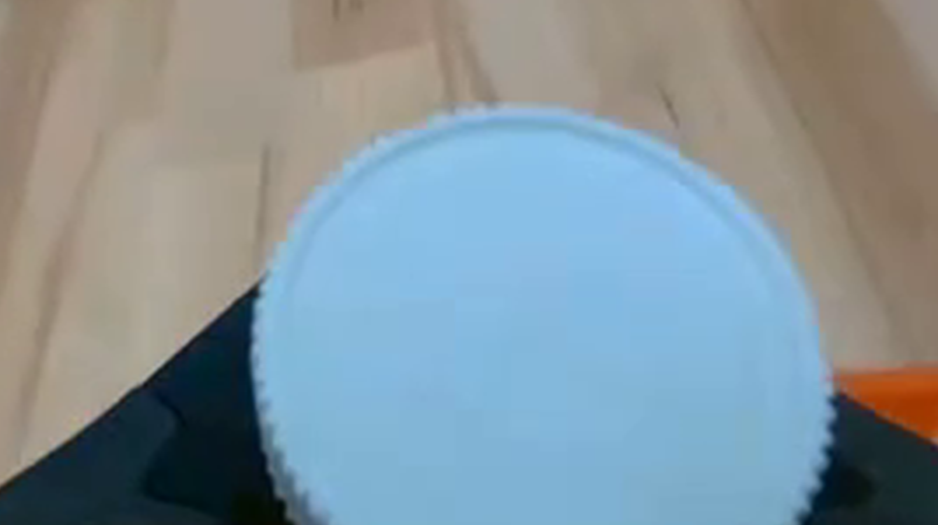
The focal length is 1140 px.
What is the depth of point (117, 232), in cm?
33.2
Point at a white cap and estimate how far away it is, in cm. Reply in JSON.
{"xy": [540, 372], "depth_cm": 5.0}
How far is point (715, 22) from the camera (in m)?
0.330
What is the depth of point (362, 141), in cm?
33.3
